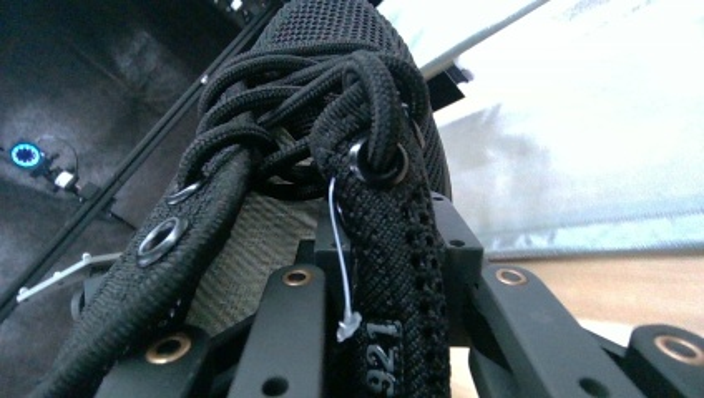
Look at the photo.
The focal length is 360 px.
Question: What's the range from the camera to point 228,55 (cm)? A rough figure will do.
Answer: It's about 142 centimeters away.

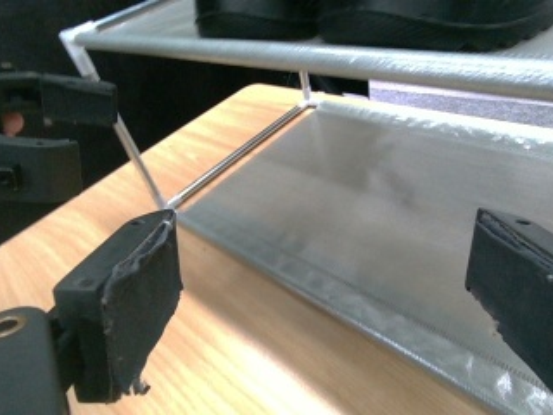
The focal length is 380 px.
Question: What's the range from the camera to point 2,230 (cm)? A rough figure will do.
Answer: It's about 112 centimeters away.

